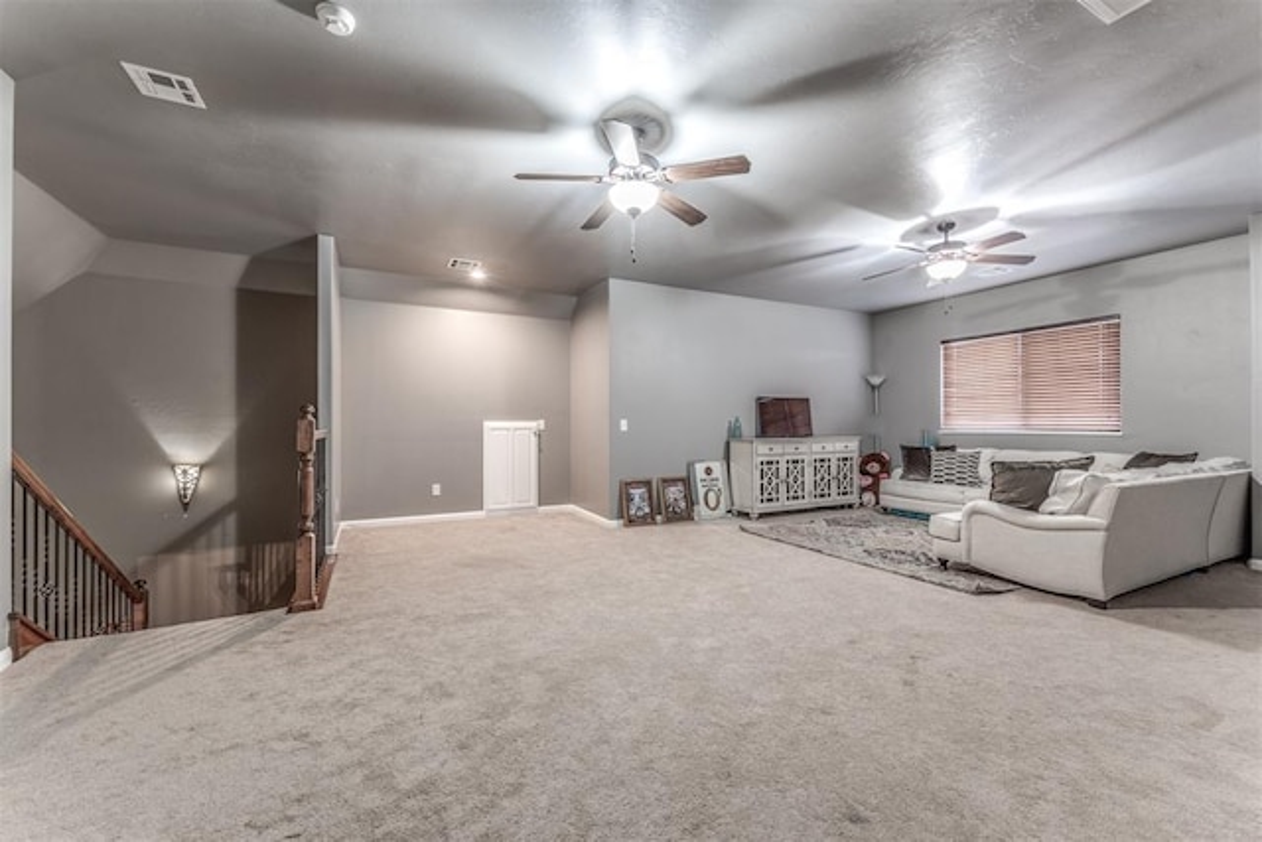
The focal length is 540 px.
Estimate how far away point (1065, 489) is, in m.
3.535
